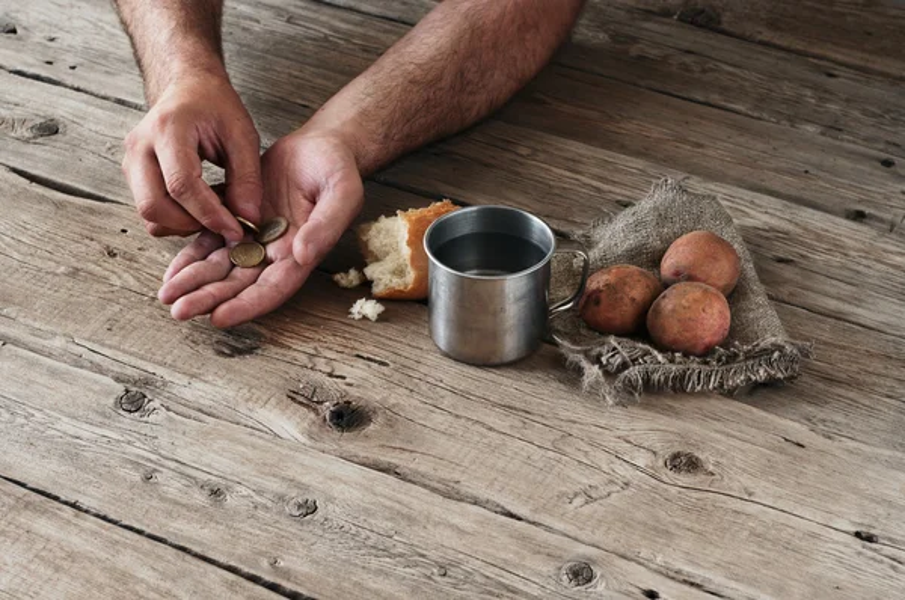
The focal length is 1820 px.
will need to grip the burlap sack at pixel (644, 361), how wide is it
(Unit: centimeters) 17.5 cm
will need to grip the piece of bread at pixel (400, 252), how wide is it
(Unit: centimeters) 7.1 cm
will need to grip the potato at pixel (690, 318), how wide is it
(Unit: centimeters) 5.7 cm
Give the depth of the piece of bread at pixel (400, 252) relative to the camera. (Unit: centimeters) 135.2 cm
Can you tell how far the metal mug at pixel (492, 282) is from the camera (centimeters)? 122.1 cm
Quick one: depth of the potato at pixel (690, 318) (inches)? 49.4 in
